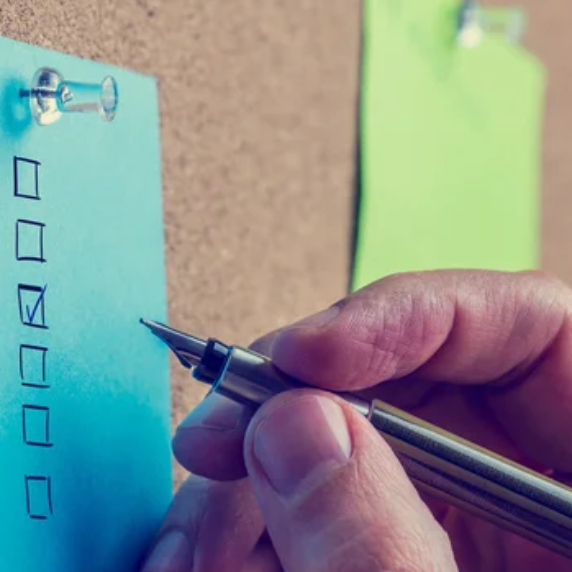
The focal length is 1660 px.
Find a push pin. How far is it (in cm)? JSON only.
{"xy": [71, 97], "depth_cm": 33.5}
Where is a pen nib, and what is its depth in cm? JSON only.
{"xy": [177, 343], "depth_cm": 33.3}
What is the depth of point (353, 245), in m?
0.430
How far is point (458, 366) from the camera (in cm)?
37.3
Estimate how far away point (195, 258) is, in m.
0.377
